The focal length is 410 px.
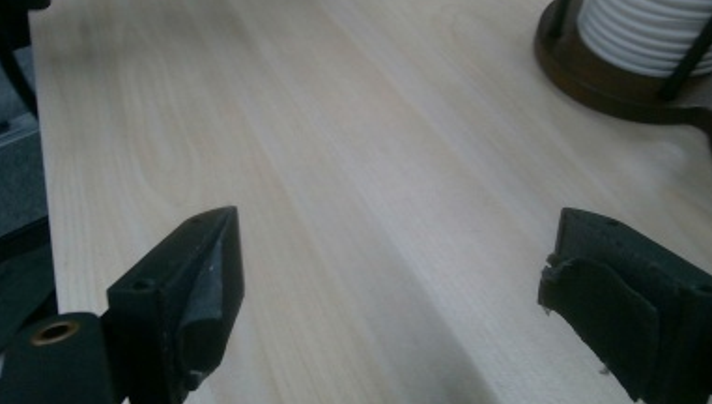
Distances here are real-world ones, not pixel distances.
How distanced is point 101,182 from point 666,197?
270 mm

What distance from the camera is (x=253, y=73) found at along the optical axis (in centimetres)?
24.6

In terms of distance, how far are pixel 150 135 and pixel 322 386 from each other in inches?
6.53

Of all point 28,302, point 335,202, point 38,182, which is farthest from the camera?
point 38,182

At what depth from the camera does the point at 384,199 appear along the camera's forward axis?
188 millimetres

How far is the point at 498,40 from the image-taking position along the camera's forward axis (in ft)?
0.793

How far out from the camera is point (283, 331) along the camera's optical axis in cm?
15.9

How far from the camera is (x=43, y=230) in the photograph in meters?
0.397

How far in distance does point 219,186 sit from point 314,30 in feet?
0.418

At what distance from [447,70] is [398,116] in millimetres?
45

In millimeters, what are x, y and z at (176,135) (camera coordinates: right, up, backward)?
(-99, 37, -224)

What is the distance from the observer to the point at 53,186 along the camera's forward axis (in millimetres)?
213

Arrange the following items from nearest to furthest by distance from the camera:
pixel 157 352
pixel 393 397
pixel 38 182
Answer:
pixel 157 352
pixel 393 397
pixel 38 182

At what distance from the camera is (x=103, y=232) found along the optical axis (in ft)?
0.633

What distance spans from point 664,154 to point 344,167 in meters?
0.150

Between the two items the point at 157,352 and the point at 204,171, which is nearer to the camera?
the point at 157,352

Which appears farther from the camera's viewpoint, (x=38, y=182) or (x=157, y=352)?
(x=38, y=182)

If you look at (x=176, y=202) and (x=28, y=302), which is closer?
(x=176, y=202)

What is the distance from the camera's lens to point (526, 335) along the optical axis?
0.149 meters

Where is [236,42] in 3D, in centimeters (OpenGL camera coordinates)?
(-7.8, 10.5, -26.5)

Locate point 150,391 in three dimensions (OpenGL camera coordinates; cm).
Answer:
(-3.3, -3.1, -6.6)

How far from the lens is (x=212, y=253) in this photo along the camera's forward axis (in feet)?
0.260

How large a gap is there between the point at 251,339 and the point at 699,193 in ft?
0.652
